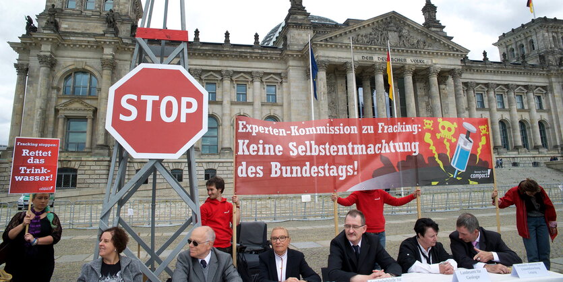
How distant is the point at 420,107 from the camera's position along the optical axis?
1556 inches

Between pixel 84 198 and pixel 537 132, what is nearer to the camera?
pixel 84 198

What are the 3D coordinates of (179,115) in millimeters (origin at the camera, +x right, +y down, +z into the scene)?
(-1212, -307, 3730)

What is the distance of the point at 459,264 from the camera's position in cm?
468

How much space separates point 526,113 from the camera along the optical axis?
45.3m

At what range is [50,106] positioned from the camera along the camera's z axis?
1208 inches

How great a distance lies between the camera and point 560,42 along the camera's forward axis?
52.1m

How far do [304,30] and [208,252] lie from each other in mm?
35437

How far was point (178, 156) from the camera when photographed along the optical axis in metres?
3.79

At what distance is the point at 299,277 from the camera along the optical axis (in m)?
4.39

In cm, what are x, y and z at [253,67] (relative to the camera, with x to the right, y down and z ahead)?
(-325, -848, 3622)

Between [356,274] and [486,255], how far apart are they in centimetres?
221

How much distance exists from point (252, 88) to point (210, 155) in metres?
9.11

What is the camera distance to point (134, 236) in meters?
4.36

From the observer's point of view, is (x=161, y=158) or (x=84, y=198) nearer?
(x=161, y=158)

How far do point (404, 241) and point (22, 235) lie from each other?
5.69 metres

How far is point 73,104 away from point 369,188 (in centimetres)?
3392

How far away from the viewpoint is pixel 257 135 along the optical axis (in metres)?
5.59

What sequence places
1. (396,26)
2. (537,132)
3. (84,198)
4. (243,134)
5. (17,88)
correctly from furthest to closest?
1. (537,132)
2. (396,26)
3. (17,88)
4. (84,198)
5. (243,134)

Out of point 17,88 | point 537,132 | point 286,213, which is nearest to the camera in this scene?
point 286,213

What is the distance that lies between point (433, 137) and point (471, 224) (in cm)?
219

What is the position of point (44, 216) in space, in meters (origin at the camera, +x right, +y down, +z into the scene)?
(-3.70, 1.17, 4.91)
